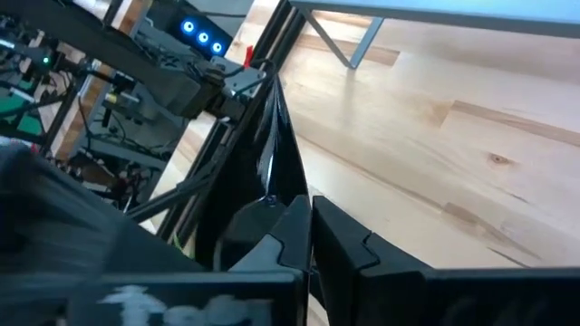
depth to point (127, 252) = 10.2 cm
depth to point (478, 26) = 20.5 cm
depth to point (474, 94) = 32.6 cm
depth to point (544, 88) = 28.9 cm
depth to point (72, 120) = 123.0 cm
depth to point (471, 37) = 34.5 cm
